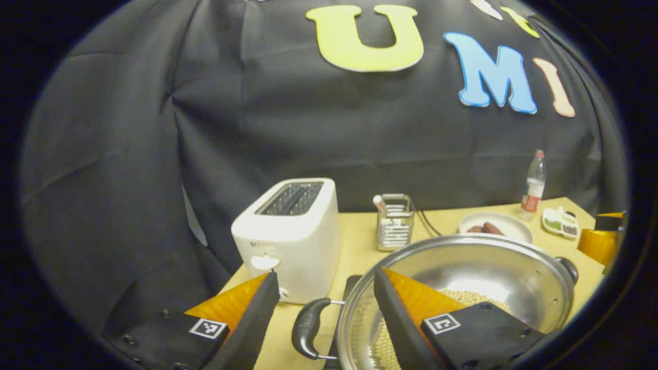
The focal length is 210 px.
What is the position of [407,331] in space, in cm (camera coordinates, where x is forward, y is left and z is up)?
(6.2, -3.6, -7.3)

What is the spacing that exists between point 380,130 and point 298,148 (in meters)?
0.234

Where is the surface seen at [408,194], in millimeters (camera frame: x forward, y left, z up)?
(579, -237, -31)

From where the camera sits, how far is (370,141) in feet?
1.772

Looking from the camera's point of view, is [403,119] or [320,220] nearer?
[320,220]

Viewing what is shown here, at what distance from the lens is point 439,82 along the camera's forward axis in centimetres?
46.1

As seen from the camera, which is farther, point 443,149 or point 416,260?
point 443,149

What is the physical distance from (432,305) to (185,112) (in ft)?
2.569

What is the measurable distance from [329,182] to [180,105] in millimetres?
607

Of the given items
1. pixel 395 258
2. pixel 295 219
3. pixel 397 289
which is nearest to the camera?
pixel 397 289

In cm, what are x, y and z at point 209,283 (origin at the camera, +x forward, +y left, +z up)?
(58.9, 44.4, -42.1)

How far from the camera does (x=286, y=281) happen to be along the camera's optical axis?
25.1cm

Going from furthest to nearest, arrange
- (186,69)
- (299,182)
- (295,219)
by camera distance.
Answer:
(186,69) → (299,182) → (295,219)

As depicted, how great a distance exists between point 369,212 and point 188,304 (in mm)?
723

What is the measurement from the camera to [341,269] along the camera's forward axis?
385mm

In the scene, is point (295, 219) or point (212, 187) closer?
point (295, 219)

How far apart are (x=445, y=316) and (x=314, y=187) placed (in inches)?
13.54

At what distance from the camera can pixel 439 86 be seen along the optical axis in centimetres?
46.5

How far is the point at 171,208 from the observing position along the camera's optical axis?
502 millimetres

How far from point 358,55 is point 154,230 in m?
0.822

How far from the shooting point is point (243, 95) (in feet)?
1.678

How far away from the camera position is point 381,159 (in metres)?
0.553

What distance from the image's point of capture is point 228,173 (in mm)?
584
